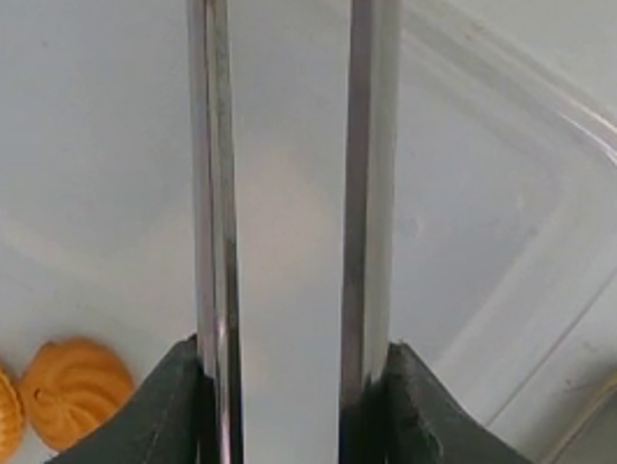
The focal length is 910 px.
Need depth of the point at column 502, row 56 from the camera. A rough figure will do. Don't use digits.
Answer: Twenty-four centimetres.
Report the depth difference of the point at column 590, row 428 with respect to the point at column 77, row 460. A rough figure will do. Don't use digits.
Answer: Seventeen centimetres.
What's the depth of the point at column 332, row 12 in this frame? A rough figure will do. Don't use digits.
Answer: Twenty-five centimetres.
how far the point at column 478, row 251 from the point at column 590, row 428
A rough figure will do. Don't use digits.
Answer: Six centimetres.
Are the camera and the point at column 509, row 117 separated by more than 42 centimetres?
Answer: Nope.
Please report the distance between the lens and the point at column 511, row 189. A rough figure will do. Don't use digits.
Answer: Twenty-five centimetres.
